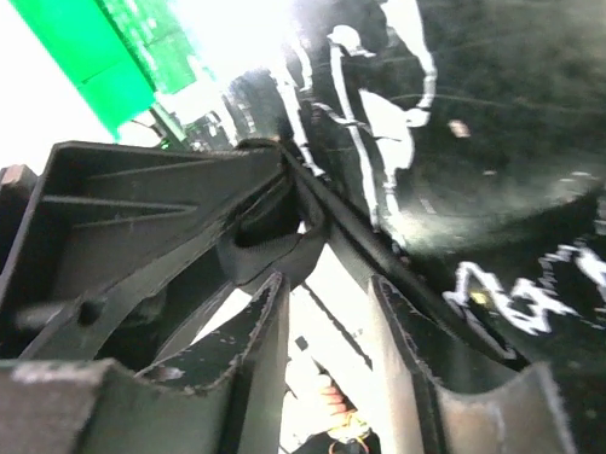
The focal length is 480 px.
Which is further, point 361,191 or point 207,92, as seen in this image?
point 207,92

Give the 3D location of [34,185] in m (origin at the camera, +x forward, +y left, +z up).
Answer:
(0.171, 0.094, 0.015)

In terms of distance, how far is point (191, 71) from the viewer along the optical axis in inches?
9.48

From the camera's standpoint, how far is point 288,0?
9.7 cm

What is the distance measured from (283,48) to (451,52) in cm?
6.1

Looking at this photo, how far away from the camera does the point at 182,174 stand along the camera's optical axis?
169mm

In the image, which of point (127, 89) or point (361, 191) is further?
point (127, 89)

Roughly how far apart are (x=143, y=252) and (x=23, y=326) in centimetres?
3.8

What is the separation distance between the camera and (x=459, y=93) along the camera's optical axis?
6.7cm

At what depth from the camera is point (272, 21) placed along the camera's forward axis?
11.1 centimetres

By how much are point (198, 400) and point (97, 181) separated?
0.143m

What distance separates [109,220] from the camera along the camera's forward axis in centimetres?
16.4

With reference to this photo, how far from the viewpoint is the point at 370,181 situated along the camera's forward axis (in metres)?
0.119

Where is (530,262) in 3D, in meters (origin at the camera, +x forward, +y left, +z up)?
(0.078, -0.039, -0.006)

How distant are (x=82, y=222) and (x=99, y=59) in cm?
34.0

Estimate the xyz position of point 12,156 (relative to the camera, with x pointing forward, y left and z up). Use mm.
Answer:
(794, 470, 115)

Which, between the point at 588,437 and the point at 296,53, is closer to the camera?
the point at 588,437

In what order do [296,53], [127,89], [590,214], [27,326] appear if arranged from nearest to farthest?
[590,214], [296,53], [27,326], [127,89]

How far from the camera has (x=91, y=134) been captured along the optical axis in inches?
33.48

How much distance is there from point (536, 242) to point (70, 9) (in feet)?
1.529

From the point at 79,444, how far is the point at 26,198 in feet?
0.518

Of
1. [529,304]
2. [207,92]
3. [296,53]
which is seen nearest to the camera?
[529,304]

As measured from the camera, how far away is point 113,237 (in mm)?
160
